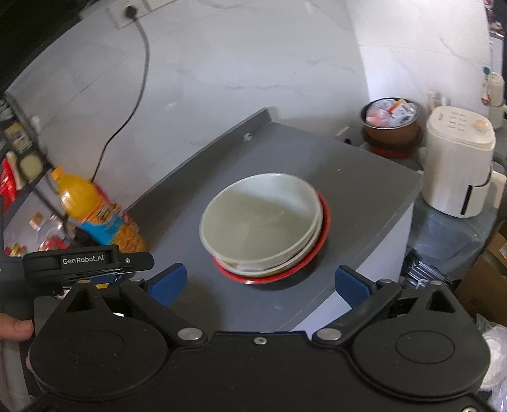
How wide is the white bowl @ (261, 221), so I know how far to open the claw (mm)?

Something like 144 mm.

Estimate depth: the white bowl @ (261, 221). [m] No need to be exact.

Roughly 0.34 m from the viewpoint.

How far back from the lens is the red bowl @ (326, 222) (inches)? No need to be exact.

Its depth is about 11 in.

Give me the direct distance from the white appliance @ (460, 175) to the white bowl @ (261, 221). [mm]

Close to 485 mm.

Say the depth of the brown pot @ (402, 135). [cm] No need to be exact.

66 cm.

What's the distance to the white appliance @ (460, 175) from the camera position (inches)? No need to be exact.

The white appliance @ (460, 175) sits about 16 in away.

